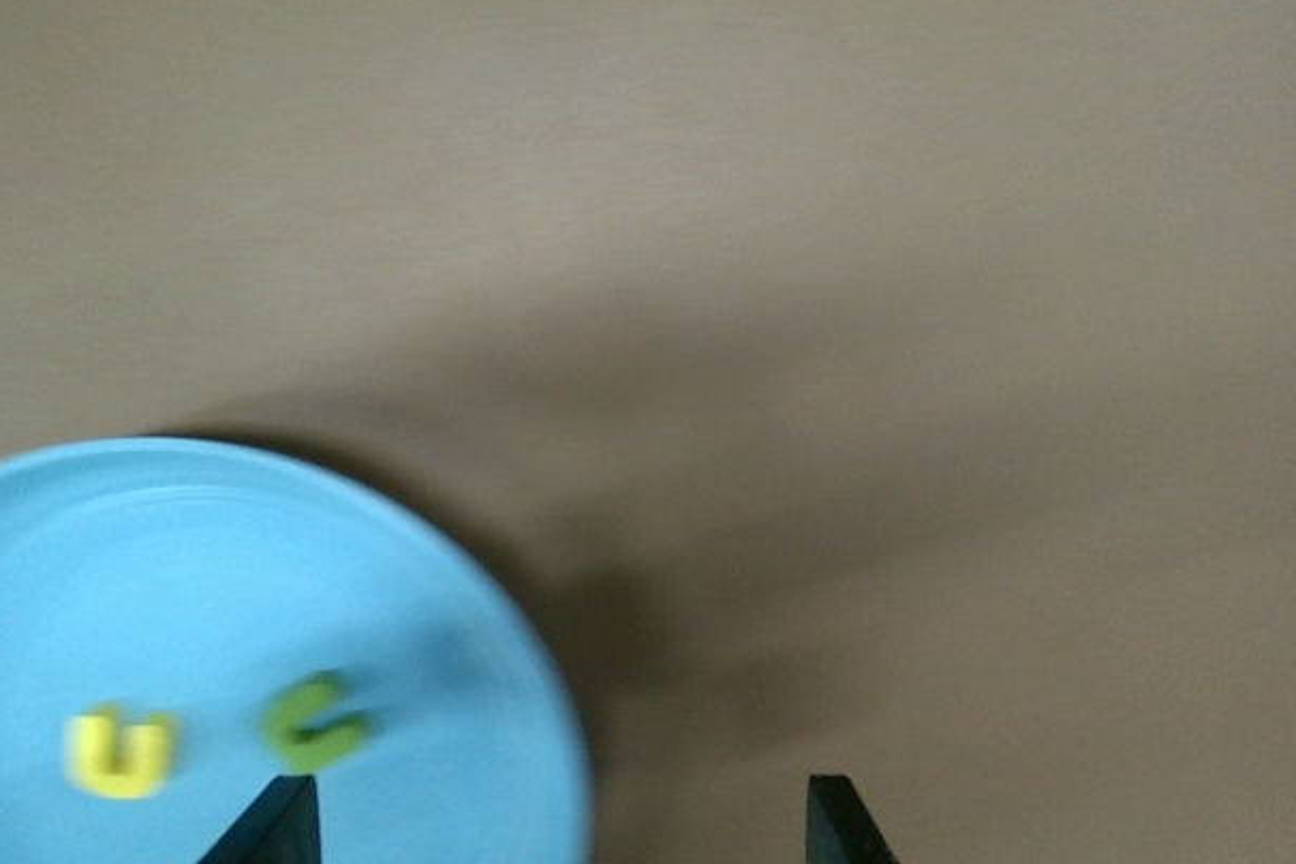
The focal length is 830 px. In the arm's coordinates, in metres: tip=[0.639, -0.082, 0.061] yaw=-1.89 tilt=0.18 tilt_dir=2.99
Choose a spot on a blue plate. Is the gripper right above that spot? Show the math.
Blue plate: pixel (58, 580)
Where the gripper would land: (573, 642)
Offset right in the image: about -0.131 m
Offset up in the image: about 0.025 m
Image right, in the arm's axes = (cos(yaw), sin(yaw)) = (cos(-1.89), sin(-1.89)) = (-0.314, -0.949)
Image up, in the arm's axes = (-sin(yaw), cos(yaw)) = (0.949, -0.314)
Move = offset right * image right + offset up * image up = -0.131 * (-0.314, -0.949) + 0.025 * (0.949, -0.314) = (0.065, 0.116) m
Target = tip + move = (0.639, -0.082) + (0.065, 0.116) = (0.704, 0.034) m
Distance to move = sqrt(0.065^2 + 0.116^2) = 0.133 m
Lined up (within 0.02 m)? 0.133 >= 0.02, so no
